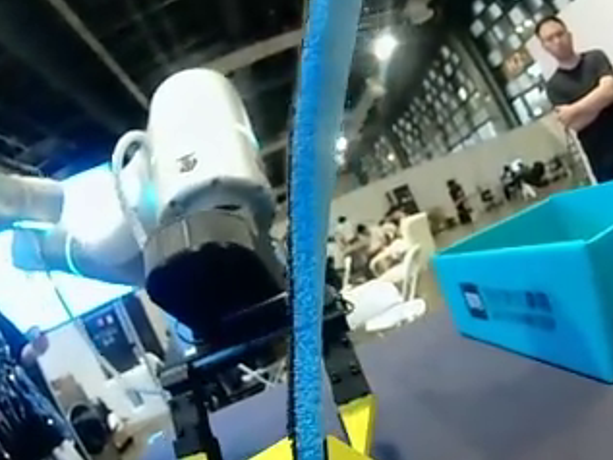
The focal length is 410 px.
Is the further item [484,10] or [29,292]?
[484,10]

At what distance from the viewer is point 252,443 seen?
55.7cm

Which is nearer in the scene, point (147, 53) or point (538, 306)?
point (538, 306)

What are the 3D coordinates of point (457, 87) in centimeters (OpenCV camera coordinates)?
(280.1, -277.0, 703.8)

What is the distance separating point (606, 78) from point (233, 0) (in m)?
5.135

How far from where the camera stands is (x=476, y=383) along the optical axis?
43.7 centimetres

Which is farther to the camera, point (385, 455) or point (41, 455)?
point (41, 455)

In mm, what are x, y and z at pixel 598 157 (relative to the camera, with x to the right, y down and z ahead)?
(1488, -434, 1690)

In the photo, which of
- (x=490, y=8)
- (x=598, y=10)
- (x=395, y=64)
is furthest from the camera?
(x=395, y=64)

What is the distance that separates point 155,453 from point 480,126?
293.11 inches

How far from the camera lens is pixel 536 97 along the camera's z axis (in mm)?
5661

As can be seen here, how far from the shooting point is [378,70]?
7454mm

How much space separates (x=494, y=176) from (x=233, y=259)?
720.0cm

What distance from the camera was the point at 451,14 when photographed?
6757 millimetres

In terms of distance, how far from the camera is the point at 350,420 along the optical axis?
20.3 centimetres

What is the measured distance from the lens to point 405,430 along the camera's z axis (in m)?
0.410

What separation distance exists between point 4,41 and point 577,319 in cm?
571.3

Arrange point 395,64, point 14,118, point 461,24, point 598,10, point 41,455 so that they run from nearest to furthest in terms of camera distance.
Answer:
point 41,455 < point 598,10 < point 14,118 < point 461,24 < point 395,64

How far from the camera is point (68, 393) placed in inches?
112.93

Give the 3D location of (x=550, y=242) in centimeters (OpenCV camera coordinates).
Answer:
(45.2, 0.9, 66.3)

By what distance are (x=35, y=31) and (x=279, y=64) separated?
4.182m

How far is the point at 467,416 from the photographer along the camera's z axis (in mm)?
375

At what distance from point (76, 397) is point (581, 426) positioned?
376.3 cm
